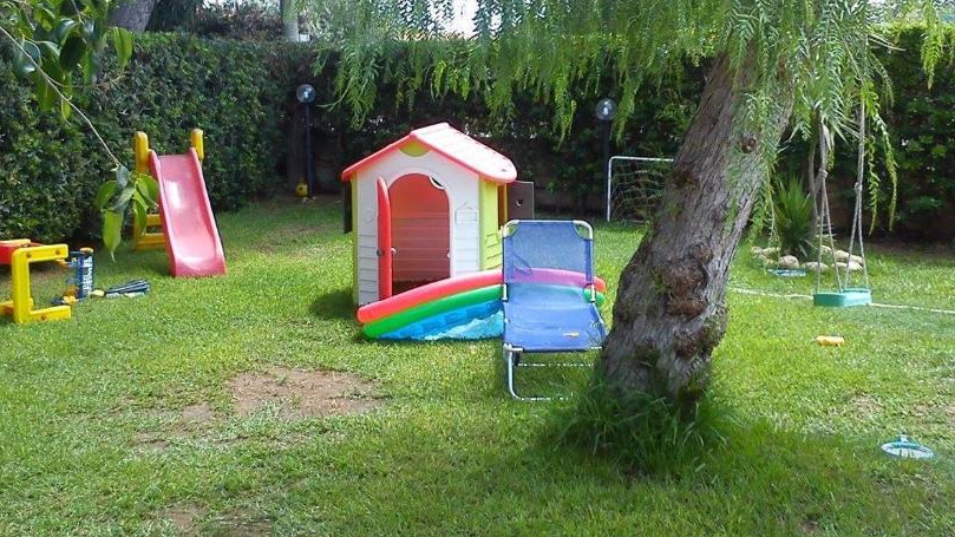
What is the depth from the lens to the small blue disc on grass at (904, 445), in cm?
428.9
